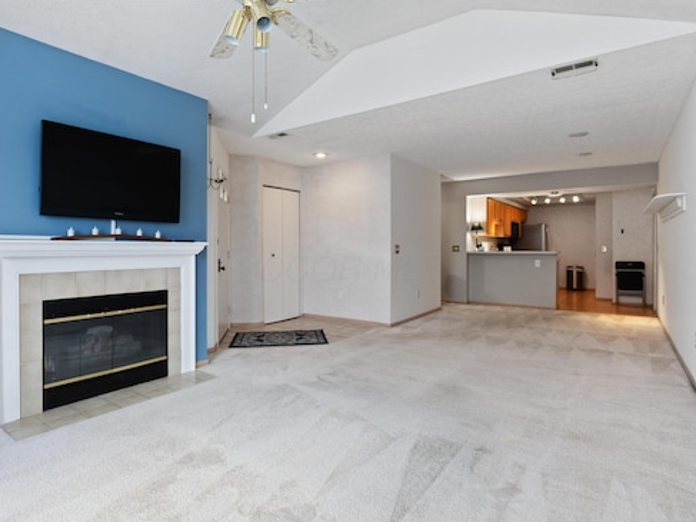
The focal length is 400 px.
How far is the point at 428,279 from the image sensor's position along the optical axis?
695 cm

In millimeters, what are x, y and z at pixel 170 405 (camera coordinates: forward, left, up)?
(2949, 1312, -1072)

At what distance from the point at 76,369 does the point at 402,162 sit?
479 cm

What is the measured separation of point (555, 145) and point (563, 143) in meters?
0.10

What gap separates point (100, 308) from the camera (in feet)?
10.5

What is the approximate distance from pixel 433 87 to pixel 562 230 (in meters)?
9.43

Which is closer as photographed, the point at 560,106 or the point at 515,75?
the point at 515,75

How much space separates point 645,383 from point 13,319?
15.9 ft

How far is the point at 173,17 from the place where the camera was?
2.88 m

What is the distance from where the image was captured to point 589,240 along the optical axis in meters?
10.9

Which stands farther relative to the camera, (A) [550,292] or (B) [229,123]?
(A) [550,292]

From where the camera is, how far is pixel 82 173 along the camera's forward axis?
305 cm

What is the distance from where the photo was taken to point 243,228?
6.00 metres

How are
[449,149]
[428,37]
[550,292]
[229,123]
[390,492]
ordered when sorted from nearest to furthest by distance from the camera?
[390,492], [428,37], [229,123], [449,149], [550,292]

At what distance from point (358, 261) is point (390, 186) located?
1220 mm

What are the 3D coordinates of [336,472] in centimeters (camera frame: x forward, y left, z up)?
(202, 6, -108)

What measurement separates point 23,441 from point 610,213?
1012cm

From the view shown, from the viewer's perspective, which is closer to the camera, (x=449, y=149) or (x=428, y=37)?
(x=428, y=37)

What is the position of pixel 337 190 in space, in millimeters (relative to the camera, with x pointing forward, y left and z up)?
(6339, 153, 1109)

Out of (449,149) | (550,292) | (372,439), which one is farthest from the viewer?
(550,292)

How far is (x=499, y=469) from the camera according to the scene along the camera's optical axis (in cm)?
203

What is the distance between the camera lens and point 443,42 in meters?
3.47

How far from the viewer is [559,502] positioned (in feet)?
5.77
